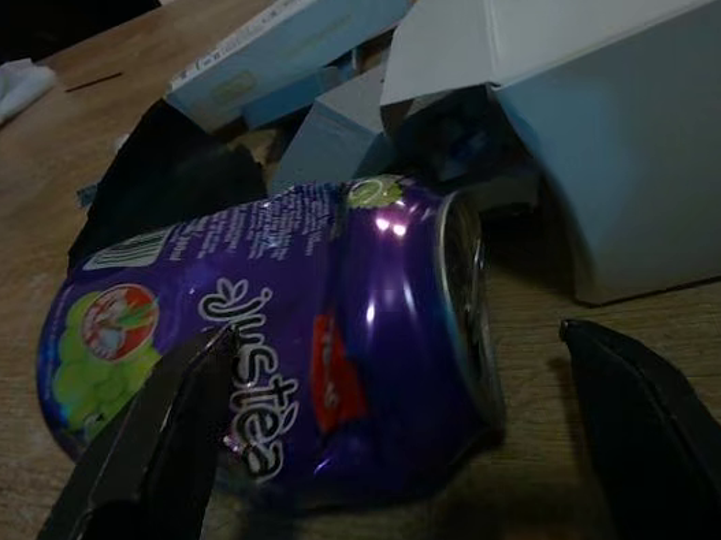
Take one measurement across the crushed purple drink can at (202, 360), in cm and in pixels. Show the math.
True span ≈ 9.7 cm
Edge pixels: (37, 382), (486, 324)
Apparent span = √((486 − 37)² + (382 − 324)²) = 453 px
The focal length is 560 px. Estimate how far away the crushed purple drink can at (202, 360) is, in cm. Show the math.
Depth = focal length × true span ÷ apparent span = 560 × 9.7 ÷ 453 = 12.0 cm
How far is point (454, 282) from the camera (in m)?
0.11
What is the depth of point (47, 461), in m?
0.17
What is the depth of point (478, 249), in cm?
11.5
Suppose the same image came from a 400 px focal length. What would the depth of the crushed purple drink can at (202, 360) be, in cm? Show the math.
Depth = focal length × true span ÷ apparent span = 400 × 9.7 ÷ 453 = 8.6 cm
